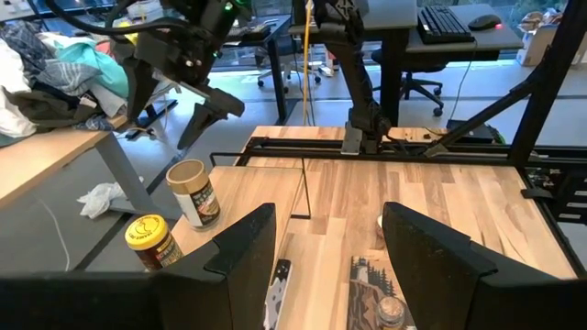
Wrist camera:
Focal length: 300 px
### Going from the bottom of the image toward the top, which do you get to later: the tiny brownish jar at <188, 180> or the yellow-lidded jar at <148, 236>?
the tiny brownish jar

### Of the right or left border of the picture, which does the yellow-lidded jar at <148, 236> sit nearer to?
left

